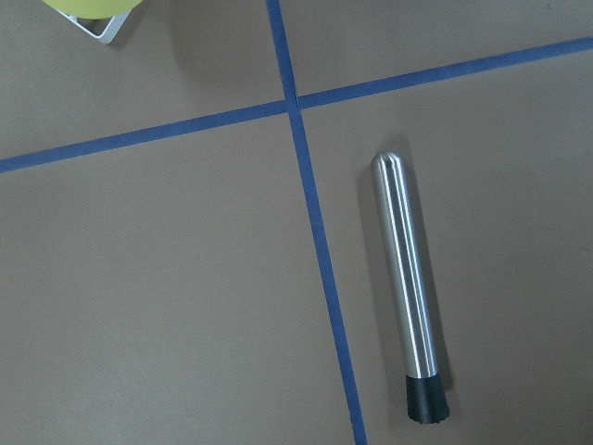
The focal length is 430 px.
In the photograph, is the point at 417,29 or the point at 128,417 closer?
the point at 417,29

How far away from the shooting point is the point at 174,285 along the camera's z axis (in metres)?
0.34

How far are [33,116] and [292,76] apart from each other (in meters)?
0.20

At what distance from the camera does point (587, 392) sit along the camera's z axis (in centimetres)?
35.2

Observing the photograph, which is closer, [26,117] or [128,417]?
[26,117]

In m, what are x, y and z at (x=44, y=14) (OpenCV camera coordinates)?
(-0.191, -0.160, 0.325)

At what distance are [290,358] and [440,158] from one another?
0.20m

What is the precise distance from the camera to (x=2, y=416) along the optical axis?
35.5 cm

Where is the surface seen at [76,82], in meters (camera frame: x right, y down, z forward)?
(-0.169, -0.109, 0.330)

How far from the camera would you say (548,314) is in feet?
1.14

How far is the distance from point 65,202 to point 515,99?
35.9 cm

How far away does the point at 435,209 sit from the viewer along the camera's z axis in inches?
13.35

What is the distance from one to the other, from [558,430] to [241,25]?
0.41m

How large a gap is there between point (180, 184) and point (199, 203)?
0.02 m

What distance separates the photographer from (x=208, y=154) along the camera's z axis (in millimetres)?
335

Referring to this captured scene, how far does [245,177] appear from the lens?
0.34 meters

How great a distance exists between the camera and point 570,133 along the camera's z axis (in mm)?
333

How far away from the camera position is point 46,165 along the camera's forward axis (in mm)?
336

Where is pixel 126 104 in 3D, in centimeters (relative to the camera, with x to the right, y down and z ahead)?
(-13.1, -9.3, 33.1)

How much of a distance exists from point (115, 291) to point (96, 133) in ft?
0.41
